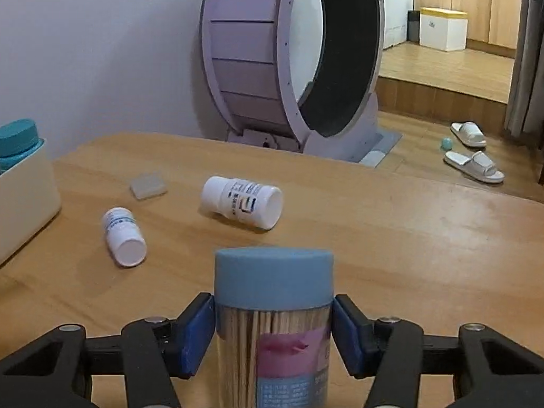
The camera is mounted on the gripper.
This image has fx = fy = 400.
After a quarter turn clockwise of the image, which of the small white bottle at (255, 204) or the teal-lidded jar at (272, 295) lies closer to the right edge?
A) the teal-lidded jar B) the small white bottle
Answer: B
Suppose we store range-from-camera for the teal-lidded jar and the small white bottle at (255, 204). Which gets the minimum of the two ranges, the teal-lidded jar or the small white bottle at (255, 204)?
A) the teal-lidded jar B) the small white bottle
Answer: A
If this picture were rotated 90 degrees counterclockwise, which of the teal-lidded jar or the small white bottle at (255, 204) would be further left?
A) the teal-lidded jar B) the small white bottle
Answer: B
